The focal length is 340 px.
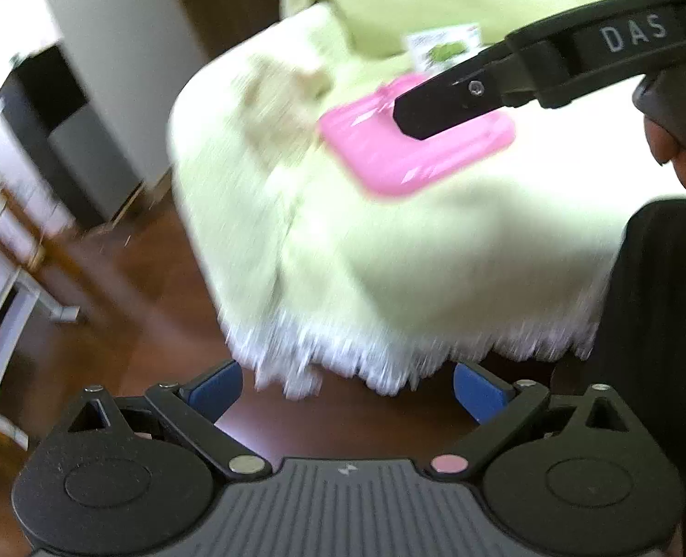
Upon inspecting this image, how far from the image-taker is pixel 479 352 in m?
0.38

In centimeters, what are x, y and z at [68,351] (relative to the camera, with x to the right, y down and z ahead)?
(-109.8, 28.4, 103.3)

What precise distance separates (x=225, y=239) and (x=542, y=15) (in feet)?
2.38

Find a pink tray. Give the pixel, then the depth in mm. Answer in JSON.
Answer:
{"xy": [395, 153], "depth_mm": 337}

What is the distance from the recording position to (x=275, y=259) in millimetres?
329

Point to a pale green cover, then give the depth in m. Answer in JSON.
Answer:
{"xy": [395, 259], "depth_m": 0.306}

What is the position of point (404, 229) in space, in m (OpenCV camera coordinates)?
(0.054, -0.044, 0.300)

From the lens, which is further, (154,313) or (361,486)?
(154,313)

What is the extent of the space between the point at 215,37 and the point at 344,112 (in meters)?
2.17

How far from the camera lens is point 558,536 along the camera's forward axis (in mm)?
33

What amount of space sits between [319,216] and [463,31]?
15.50 inches

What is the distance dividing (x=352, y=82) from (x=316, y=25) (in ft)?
0.45

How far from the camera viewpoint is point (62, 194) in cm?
115.4

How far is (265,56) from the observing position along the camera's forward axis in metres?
0.31

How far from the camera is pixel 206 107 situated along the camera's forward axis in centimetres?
25.1

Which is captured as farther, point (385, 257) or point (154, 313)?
point (154, 313)

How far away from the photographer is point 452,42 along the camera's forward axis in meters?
0.42

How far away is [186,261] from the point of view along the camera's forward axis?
1.11 meters
